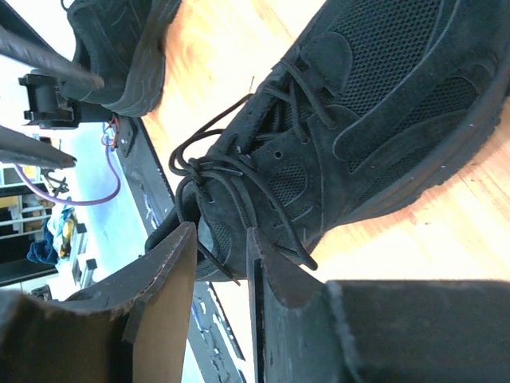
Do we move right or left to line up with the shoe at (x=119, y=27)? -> For the shoe at (x=119, y=27), it's left.
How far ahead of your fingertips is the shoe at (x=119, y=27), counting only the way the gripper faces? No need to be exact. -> 0.29 m or so.
